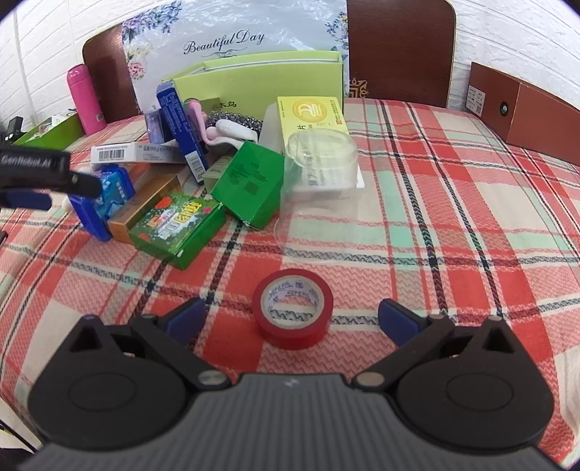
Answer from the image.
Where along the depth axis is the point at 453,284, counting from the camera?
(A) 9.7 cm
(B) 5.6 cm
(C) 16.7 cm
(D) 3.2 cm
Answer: (C) 16.7 cm
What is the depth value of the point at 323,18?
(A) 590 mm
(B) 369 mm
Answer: (B) 369 mm
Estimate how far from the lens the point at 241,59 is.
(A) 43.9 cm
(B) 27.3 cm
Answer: (A) 43.9 cm
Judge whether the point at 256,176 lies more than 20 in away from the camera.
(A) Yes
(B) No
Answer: (B) No
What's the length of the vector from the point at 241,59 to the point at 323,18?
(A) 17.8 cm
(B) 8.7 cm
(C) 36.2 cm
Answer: (A) 17.8 cm
